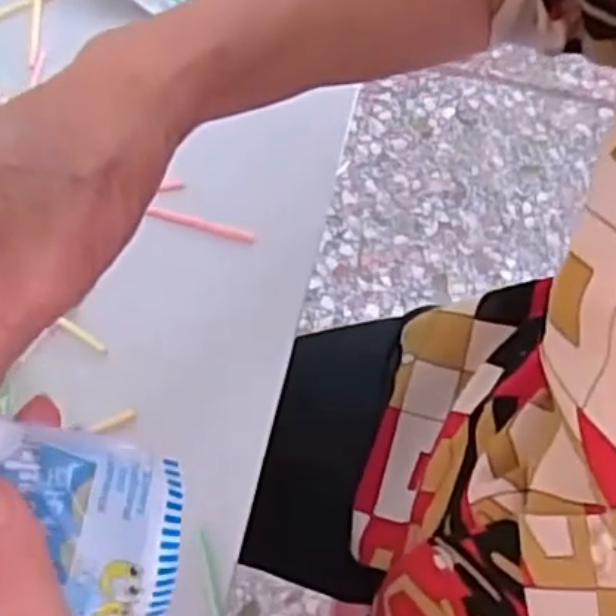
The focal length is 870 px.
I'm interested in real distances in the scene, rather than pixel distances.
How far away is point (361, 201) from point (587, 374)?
98.7 centimetres

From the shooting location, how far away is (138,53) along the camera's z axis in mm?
248

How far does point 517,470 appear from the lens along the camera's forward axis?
0.369 meters

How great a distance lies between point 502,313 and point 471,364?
33mm

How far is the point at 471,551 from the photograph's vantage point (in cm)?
37.4

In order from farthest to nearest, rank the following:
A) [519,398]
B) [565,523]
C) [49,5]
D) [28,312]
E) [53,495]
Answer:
[49,5]
[519,398]
[565,523]
[53,495]
[28,312]

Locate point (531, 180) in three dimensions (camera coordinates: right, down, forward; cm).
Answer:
(32.7, -18.7, 132.1)

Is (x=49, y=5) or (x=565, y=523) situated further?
(x=49, y=5)

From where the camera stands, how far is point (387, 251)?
4.045 feet

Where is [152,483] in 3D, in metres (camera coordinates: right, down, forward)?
(-0.048, 0.054, 0.264)

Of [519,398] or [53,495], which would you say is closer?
[53,495]

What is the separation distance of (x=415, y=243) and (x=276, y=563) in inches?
28.64

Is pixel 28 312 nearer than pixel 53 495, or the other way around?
pixel 28 312

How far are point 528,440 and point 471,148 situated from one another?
970 mm

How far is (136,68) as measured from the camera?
0.796 ft

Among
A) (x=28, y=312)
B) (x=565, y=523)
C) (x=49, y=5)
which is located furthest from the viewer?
(x=49, y=5)

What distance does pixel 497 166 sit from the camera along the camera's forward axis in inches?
51.44

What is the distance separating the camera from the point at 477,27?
1.156 feet

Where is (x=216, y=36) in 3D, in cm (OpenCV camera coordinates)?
(-2.7, -8.0, 25.5)

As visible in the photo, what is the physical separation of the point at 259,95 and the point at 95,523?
6.06 inches

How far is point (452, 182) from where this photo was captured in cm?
129.2

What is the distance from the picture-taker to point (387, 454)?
0.516 metres

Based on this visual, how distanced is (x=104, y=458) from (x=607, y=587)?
15.4 centimetres
